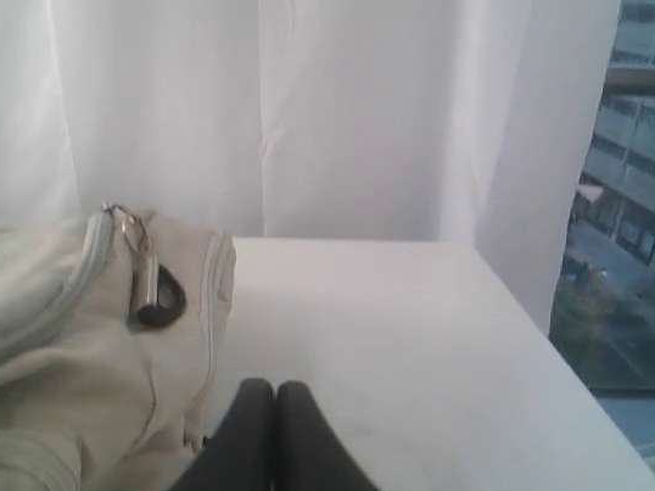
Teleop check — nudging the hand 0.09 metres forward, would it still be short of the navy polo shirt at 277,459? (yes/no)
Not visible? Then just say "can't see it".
can't see it
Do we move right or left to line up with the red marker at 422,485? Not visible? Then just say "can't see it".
can't see it
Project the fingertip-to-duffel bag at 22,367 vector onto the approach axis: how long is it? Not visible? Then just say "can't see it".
0.127 metres forward.
